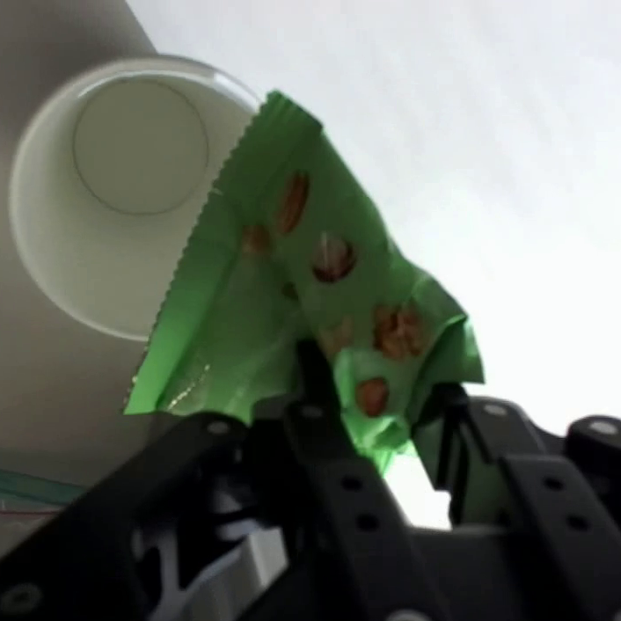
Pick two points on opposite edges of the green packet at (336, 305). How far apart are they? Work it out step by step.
True span ≈ 7.8 cm
Opposite edges: (185, 246), (482, 363)
Apparent span = √((482 - 185)² + (363 - 246)²) = 319 px
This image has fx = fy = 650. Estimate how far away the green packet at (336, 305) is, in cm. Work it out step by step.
Distance from the camera = focal length × true span / apparent span = 650 × 7.8 / 319 = 15.9 cm
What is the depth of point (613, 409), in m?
0.44
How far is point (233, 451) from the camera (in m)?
0.12
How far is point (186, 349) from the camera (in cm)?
17.7
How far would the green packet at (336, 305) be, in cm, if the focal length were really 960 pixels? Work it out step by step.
Distance from the camera = focal length × true span / apparent span = 960 × 7.8 / 319 = 23.5 cm
